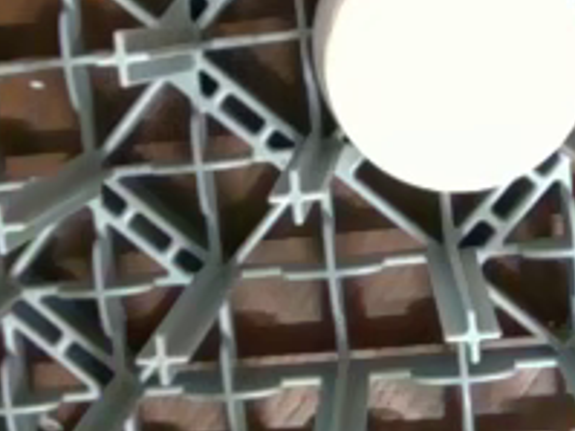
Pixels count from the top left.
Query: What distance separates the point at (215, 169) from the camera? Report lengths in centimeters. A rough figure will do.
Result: 31 centimeters
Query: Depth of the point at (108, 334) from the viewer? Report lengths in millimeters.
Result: 322 millimeters
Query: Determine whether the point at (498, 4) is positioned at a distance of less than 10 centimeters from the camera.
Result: No
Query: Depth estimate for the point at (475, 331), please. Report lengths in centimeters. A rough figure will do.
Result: 27 centimeters
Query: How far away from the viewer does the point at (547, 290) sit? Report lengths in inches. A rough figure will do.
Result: 12 inches
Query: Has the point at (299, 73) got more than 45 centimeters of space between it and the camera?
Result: No
